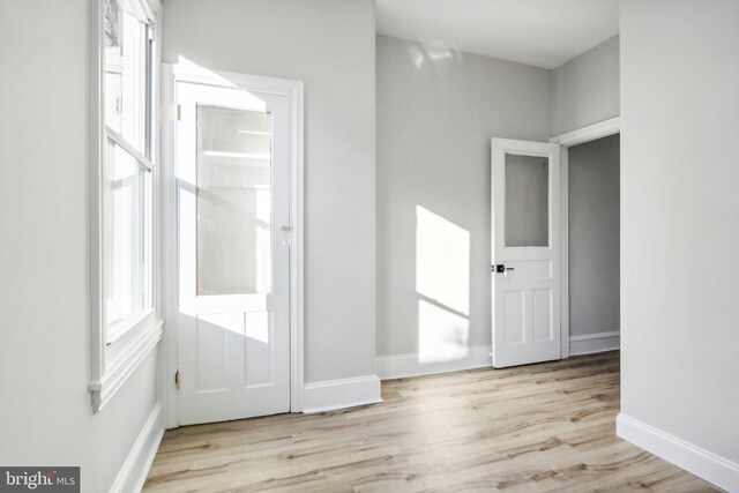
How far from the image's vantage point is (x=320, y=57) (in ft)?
8.73

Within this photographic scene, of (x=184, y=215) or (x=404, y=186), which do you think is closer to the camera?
(x=184, y=215)

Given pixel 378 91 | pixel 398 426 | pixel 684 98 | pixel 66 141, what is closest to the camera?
pixel 66 141

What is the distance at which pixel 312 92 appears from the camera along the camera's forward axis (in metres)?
2.64

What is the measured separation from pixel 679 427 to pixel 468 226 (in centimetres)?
204

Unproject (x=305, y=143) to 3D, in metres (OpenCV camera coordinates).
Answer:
(-0.44, -0.70, 2.62)

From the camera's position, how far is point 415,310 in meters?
3.37

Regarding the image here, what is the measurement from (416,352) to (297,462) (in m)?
1.58

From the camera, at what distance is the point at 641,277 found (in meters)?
2.19

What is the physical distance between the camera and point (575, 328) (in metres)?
3.96

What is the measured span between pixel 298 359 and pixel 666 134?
8.30 ft

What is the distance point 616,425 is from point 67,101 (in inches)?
122

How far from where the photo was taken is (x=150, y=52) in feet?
7.34

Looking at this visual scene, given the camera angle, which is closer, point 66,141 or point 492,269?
point 66,141

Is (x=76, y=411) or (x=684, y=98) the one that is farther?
(x=684, y=98)

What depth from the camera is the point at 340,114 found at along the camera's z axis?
8.87 feet

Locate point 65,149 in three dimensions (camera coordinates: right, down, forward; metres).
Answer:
(-0.88, -0.28, 1.11)

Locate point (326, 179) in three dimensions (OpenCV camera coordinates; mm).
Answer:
(-301, -465, 2672)

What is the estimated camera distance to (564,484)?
5.98 feet

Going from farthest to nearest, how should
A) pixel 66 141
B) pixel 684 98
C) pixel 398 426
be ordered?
pixel 398 426, pixel 684 98, pixel 66 141

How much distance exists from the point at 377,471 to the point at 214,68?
2529 millimetres

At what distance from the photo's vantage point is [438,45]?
342cm

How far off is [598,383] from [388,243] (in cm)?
207
